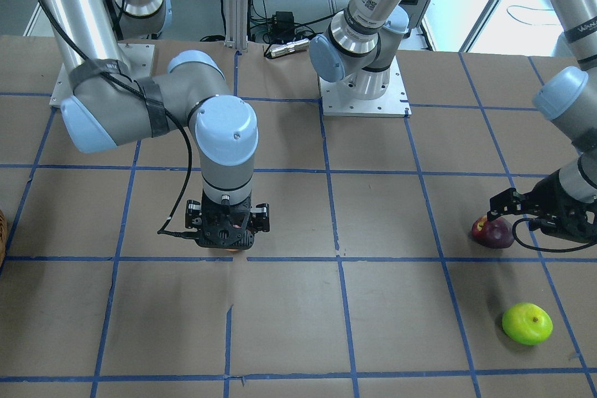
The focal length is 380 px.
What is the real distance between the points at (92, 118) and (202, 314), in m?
0.463
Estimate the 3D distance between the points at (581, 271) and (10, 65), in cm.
157.0
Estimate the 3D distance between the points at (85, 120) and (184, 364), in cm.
49.3
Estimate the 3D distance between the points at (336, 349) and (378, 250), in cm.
24.4
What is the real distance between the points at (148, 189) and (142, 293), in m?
0.258
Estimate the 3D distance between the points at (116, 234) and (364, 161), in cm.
63.4
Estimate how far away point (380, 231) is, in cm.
90.5
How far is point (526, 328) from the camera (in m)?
0.743
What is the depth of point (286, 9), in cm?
234.9
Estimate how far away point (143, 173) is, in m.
0.954
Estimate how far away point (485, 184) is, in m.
0.986
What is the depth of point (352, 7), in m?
0.797
